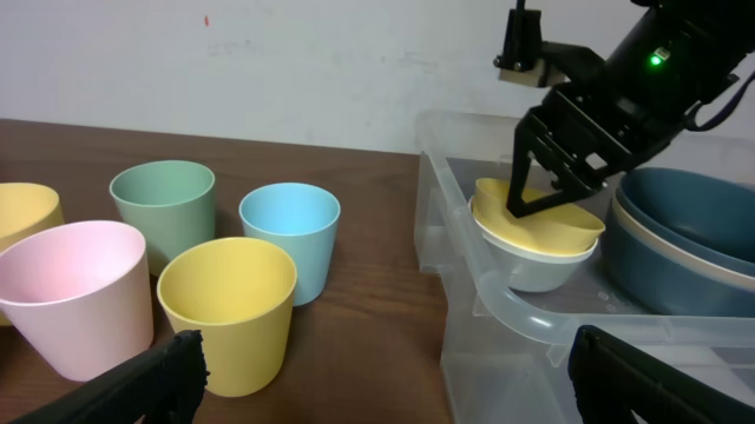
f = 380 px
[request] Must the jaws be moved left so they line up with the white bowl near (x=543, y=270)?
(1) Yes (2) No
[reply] 2
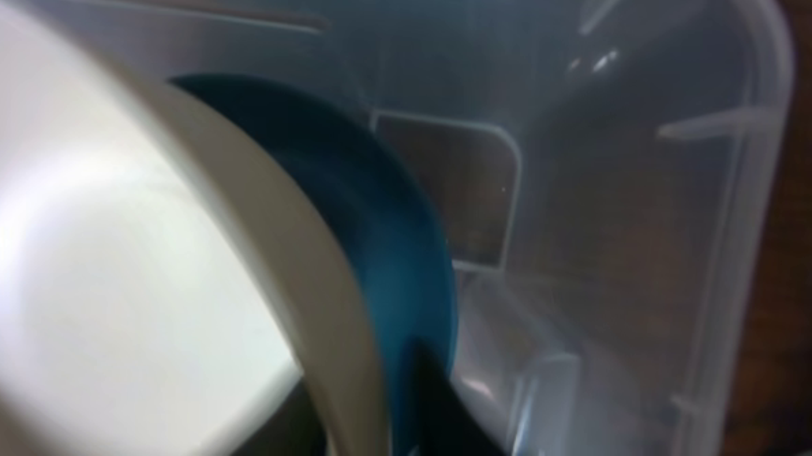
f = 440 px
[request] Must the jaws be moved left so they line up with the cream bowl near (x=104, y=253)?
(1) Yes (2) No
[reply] 1
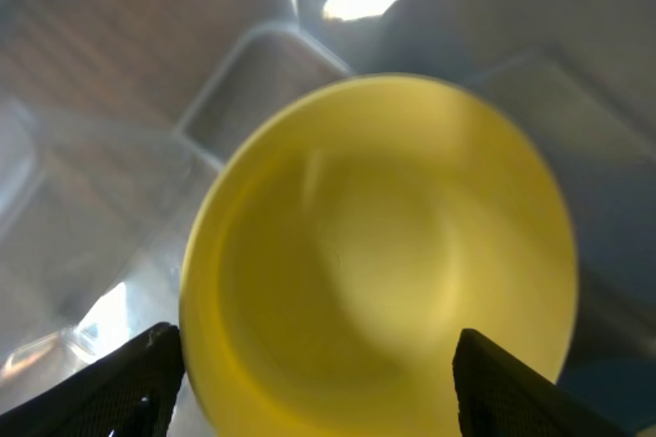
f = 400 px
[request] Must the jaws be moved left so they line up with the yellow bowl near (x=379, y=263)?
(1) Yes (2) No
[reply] 2
